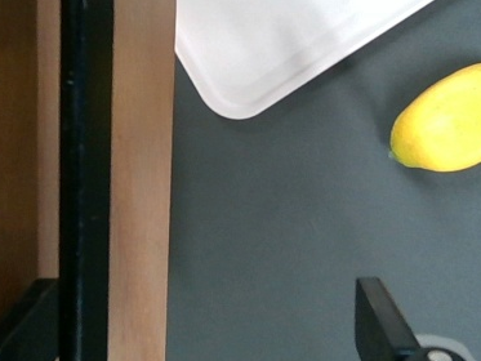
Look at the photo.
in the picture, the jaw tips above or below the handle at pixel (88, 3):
below
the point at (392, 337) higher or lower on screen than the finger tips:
lower
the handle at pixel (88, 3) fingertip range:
9 cm
